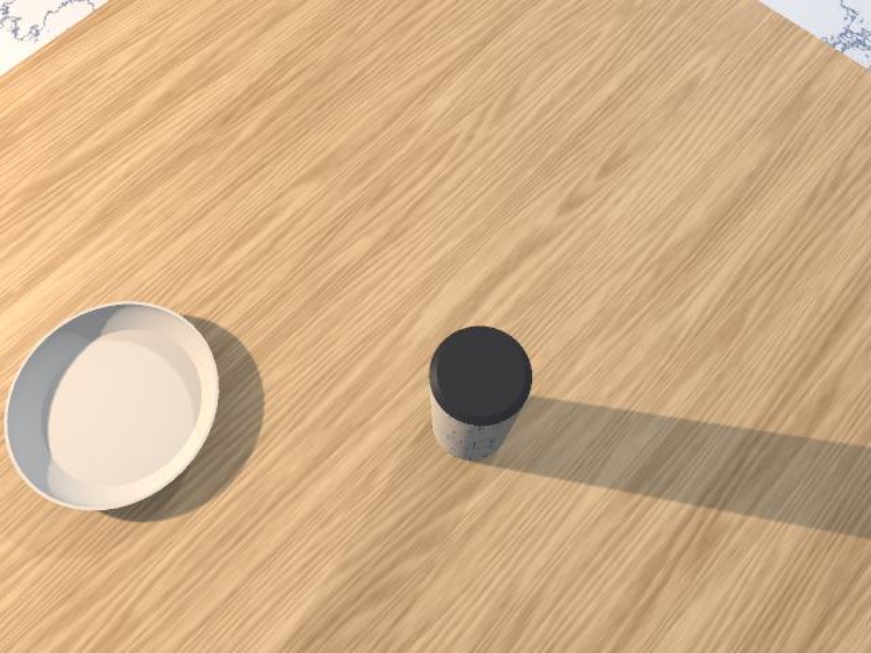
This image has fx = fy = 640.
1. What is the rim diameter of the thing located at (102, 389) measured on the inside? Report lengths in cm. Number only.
14.2
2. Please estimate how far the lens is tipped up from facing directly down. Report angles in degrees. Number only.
20
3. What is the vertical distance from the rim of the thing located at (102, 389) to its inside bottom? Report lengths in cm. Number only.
1.4
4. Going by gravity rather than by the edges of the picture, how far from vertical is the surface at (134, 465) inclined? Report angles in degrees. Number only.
90
